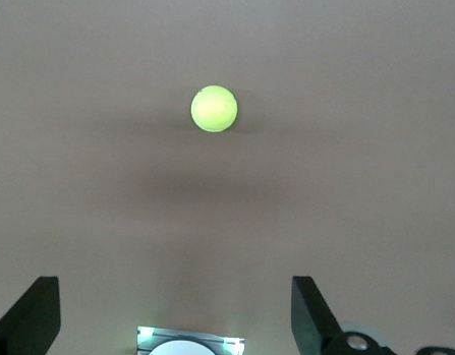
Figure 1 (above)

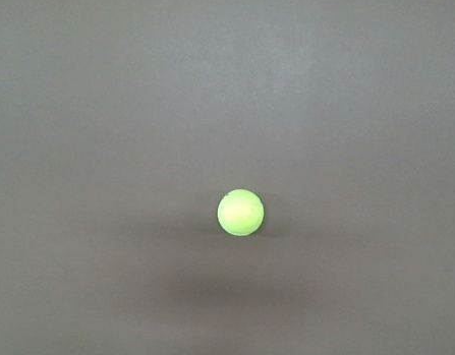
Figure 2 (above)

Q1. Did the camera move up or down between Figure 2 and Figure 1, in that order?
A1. down

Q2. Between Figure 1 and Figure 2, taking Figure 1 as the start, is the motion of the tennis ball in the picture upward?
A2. no

